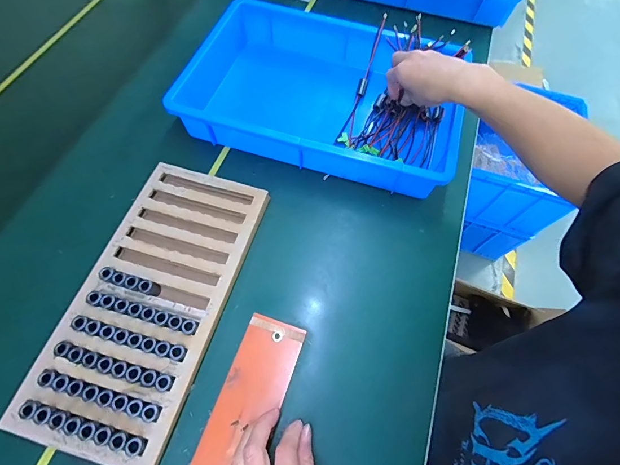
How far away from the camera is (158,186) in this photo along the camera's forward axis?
0.491 meters

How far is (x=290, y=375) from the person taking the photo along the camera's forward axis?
406mm

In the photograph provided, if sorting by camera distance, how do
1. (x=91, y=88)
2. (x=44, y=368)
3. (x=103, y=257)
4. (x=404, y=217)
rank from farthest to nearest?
1. (x=91, y=88)
2. (x=404, y=217)
3. (x=103, y=257)
4. (x=44, y=368)

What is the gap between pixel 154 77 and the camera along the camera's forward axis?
0.625 meters

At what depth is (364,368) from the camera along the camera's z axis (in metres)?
0.428

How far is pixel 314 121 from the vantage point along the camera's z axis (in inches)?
23.97

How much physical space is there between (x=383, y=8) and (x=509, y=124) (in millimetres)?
458

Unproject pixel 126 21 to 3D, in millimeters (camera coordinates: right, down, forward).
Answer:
(-369, -425, 678)

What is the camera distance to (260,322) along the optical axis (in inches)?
16.81

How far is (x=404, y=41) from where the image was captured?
0.552 m

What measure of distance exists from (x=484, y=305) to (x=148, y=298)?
37.20 inches

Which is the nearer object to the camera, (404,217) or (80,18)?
(404,217)

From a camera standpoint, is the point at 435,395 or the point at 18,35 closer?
the point at 435,395

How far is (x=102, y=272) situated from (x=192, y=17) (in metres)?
0.559

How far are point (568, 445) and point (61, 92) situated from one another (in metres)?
0.831

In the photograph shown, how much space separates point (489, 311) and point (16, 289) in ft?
3.499

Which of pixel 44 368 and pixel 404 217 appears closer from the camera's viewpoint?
pixel 44 368

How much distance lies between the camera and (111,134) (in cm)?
56.0

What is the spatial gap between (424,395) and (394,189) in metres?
0.283

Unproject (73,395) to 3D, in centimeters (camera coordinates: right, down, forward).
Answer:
(-25.3, 17.5, 37.0)

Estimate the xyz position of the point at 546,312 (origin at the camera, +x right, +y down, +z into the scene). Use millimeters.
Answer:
(608, 206, 853)

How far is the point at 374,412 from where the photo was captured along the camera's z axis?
0.408m

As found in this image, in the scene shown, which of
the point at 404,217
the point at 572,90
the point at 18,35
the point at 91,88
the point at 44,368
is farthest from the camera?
the point at 572,90
